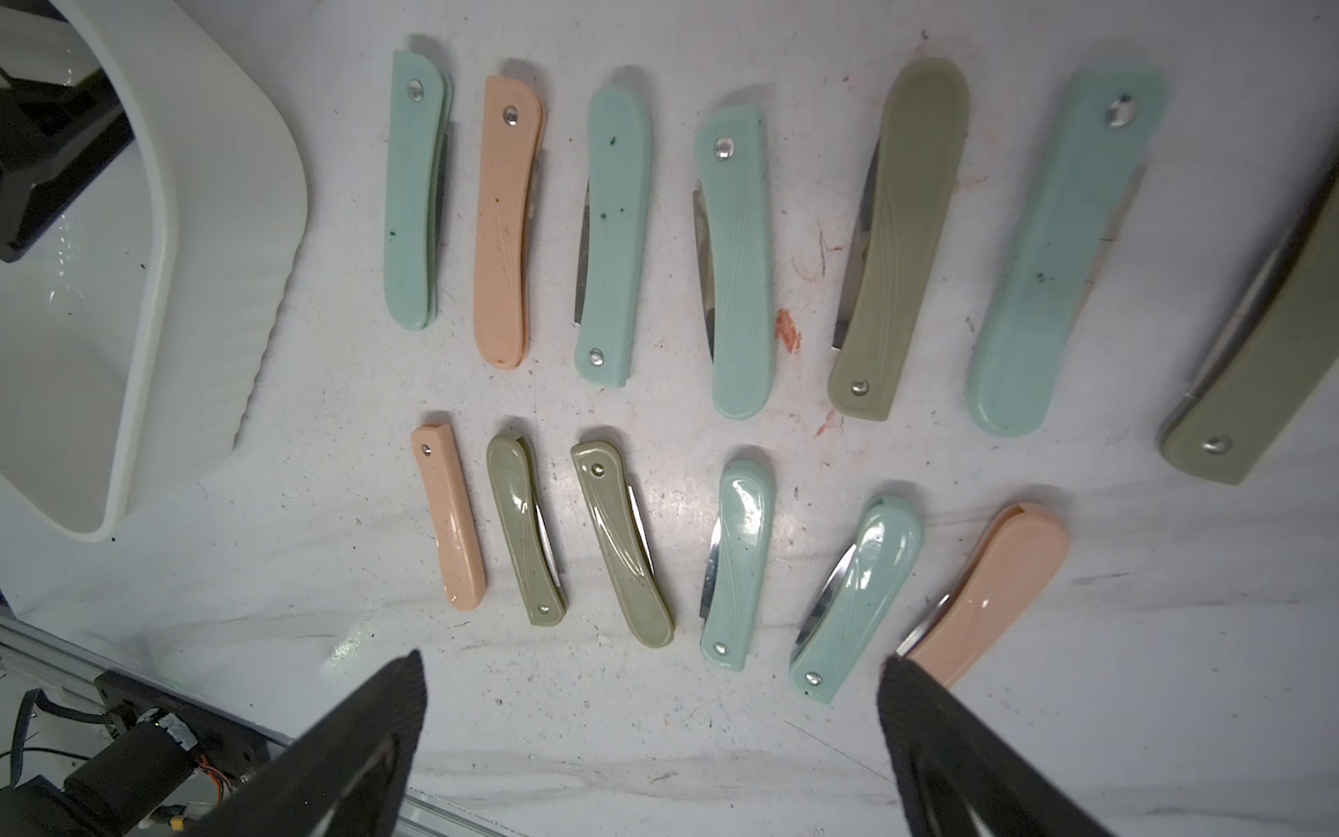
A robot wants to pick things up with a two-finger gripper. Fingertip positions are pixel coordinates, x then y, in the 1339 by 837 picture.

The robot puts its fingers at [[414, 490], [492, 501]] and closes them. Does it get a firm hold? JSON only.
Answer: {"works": true}

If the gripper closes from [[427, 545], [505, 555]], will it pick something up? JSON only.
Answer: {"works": true}

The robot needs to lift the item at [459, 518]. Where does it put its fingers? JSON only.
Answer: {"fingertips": [[426, 513], [492, 520]]}

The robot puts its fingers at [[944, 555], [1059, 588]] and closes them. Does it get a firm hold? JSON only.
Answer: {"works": true}

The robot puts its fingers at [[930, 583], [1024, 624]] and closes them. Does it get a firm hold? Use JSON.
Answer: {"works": true}

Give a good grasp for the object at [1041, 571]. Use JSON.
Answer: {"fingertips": [[928, 673], [1047, 482]]}

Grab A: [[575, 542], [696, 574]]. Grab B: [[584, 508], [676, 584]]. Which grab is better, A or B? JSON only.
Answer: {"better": "A", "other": "slips"}

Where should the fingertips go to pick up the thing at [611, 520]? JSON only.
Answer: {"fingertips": [[589, 547], [671, 535]]}

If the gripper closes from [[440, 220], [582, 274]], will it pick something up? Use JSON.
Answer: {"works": false, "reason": "blocked"}

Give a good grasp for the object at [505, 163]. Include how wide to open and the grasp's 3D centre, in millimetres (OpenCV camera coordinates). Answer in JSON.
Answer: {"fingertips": [[464, 225], [557, 247]], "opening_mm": 42, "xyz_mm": [-56, -68, 187]}

